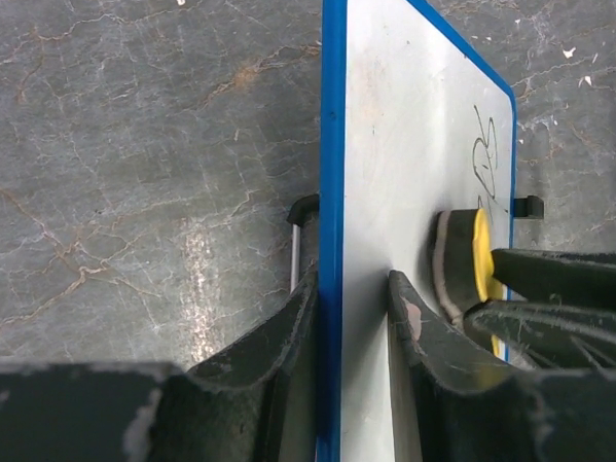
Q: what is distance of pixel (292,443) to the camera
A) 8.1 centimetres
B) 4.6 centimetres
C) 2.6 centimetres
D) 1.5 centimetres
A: A) 8.1 centimetres
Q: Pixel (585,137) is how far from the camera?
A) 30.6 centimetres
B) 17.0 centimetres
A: A) 30.6 centimetres
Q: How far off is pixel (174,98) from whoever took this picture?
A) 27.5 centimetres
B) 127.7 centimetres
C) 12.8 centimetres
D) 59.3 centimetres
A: A) 27.5 centimetres
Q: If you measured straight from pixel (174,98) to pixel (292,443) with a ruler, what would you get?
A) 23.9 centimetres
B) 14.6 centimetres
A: A) 23.9 centimetres
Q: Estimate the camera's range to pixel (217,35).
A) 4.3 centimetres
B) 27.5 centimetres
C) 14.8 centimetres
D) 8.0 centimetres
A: B) 27.5 centimetres
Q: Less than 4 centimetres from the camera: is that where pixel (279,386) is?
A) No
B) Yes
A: A) No
